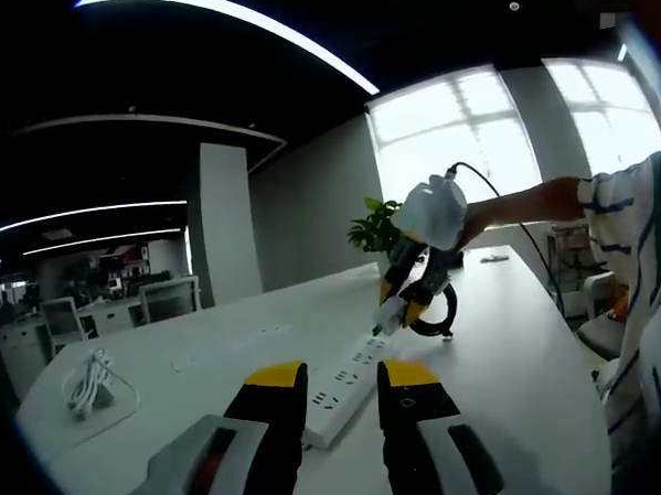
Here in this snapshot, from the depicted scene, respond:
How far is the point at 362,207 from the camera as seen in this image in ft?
8.865

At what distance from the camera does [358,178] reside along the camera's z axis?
2694mm

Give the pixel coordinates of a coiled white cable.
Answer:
[91,384]

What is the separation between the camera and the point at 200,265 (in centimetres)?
268.7

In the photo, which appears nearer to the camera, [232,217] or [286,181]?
[232,217]

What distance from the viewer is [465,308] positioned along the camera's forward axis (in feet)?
1.395

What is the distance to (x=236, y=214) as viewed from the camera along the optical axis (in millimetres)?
2897

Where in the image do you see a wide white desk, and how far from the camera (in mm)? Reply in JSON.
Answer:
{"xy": [504, 353], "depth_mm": 218}

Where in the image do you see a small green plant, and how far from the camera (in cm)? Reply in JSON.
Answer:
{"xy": [374, 227], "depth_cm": 99.8}

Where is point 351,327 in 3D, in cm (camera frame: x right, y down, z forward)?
(4.3, 16.6, 46.1)

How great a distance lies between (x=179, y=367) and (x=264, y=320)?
1.010 feet

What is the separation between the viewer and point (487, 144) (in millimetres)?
1771

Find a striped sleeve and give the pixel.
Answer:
(626,210)

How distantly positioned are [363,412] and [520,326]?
28.4 centimetres

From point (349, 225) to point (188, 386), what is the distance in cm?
265.4

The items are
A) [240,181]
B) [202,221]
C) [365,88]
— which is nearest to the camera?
[365,88]

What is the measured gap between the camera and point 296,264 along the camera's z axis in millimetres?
3434

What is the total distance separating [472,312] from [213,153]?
3184 millimetres

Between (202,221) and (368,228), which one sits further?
(202,221)

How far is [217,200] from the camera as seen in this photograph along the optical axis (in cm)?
268.0

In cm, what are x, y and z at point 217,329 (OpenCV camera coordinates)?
(-32.0, 22.7, 57.5)
